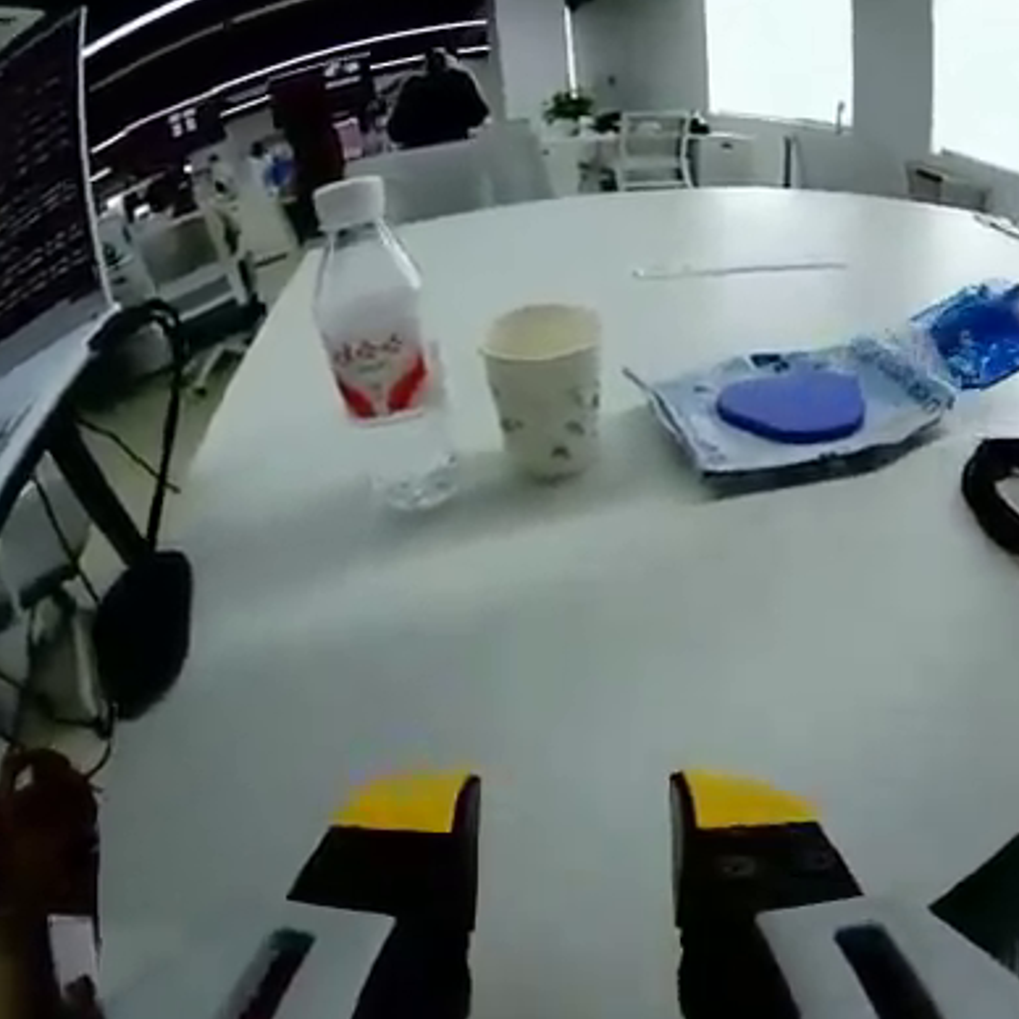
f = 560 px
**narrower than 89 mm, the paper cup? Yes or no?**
Yes

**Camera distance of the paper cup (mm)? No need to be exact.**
282 mm

